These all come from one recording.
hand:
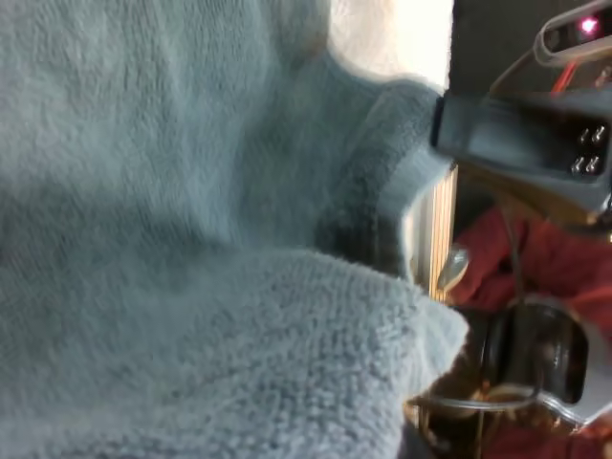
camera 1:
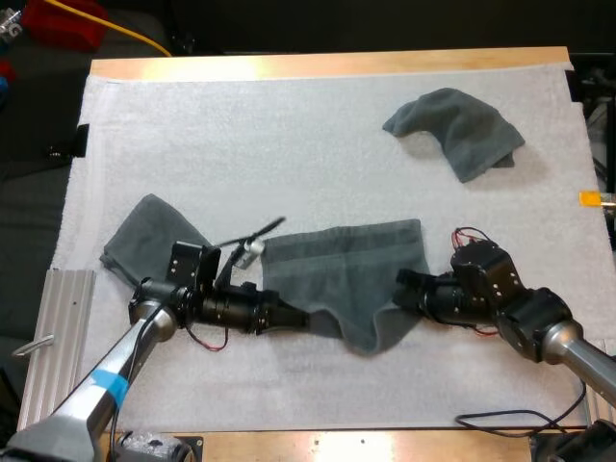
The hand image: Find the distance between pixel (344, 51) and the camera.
348 millimetres
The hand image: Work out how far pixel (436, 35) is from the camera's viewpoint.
550 millimetres
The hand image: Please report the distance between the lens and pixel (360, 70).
380 millimetres
